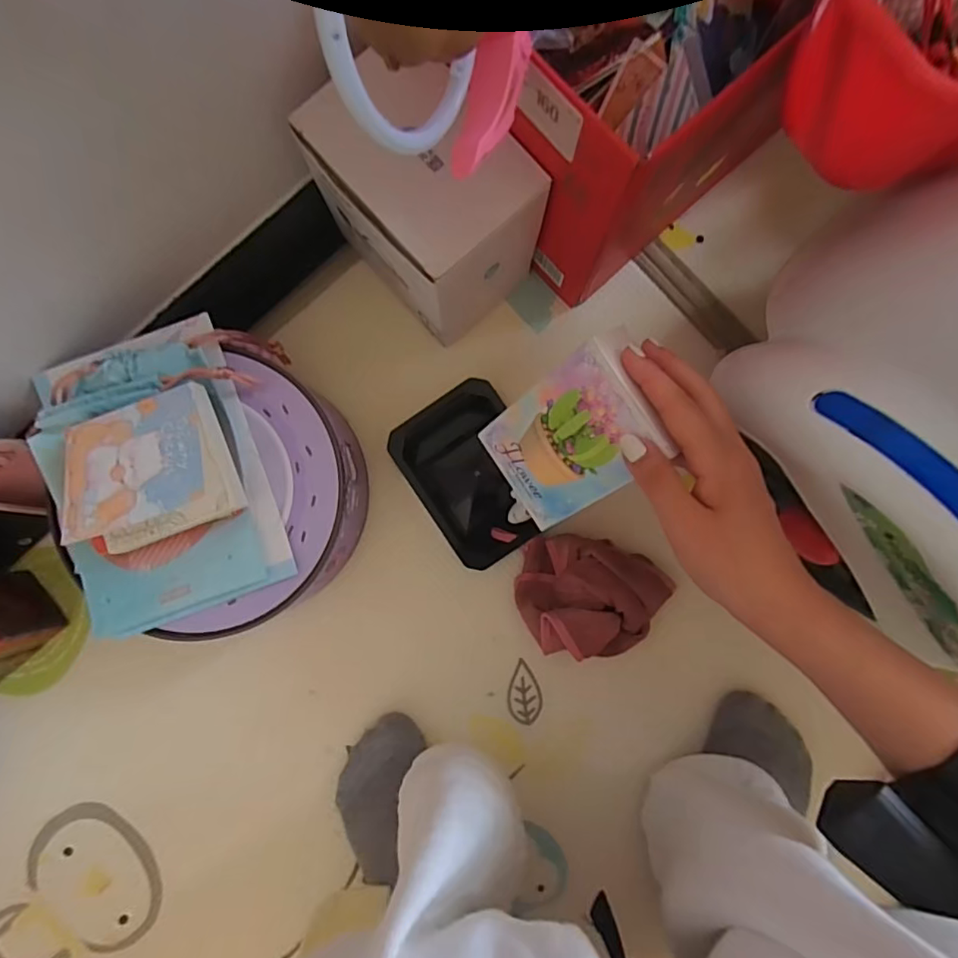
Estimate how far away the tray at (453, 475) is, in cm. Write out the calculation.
Edges: (429, 404), (523, 545)
Real span: about 13.9 cm
Span in pixels = sqrt((523 - 429)^2 + (545 - 404)^2) = 169 px
Focal length: about 550 px
Depth = focal length * real span / span in pixels = 550 * 13.9 / 169 = 45.2 cm
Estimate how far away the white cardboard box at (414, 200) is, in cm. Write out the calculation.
Edges: (324, 85), (513, 292)
Real span: about 20.6 cm
Span in pixels = sqrt((513 - 324)^2 + (292 - 85)^2) = 280 px
Depth = focal length * real span / span in pixels = 550 * 20.6 / 280 = 40.5 cm
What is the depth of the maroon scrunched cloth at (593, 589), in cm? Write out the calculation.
Edges: (514, 590), (674, 590)
Real span: about 12.8 cm
Span in pixels = 674 - 514 = 160 px
Depth = focal length * real span / span in pixels = 550 * 12.8 / 160 = 44.0 cm
